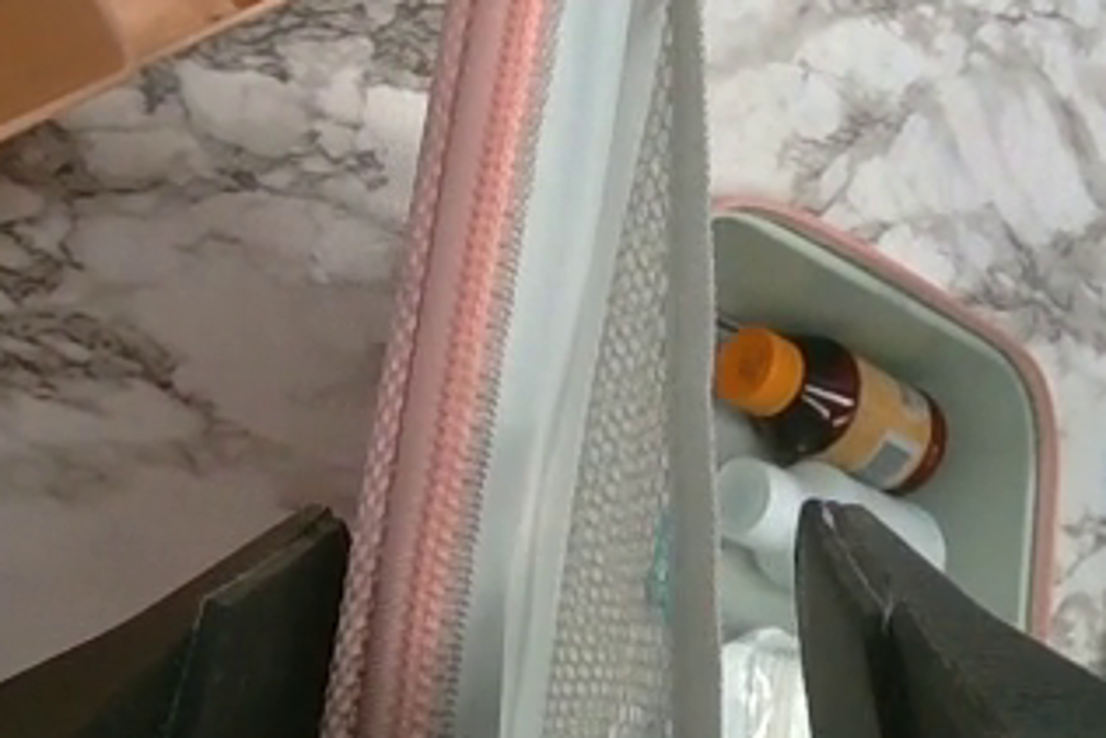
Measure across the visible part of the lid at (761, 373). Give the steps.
Real span ≈ 3.0 cm
Endpoints: (761, 327), (761, 414)
Span in pixels = 414 - 327 = 87 px
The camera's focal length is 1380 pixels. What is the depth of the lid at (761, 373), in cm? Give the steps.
Depth = focal length · real span / span in pixels = 1380 · 3.0 / 87 = 47.6 cm
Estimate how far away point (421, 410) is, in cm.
11.4
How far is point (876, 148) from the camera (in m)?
0.599
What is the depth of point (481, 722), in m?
0.114
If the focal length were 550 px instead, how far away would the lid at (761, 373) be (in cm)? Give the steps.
Depth = focal length · real span / span in pixels = 550 · 3.0 / 87 = 19.0 cm
